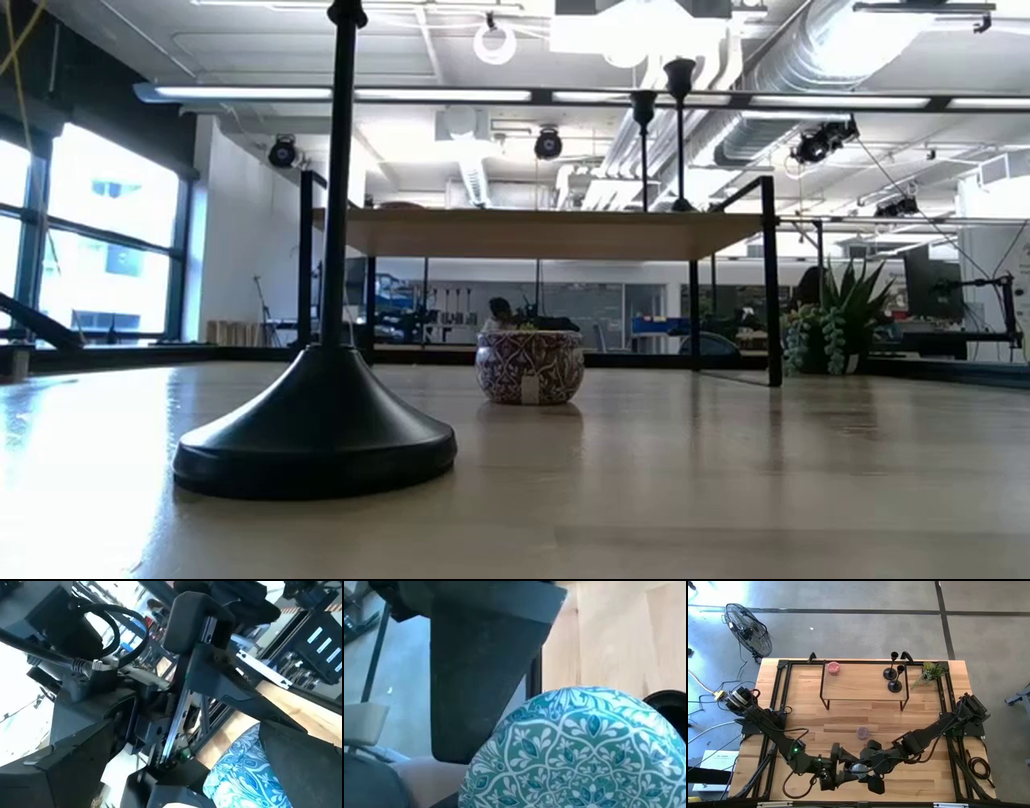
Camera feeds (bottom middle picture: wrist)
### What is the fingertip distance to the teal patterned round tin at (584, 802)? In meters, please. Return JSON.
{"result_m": 0.030}

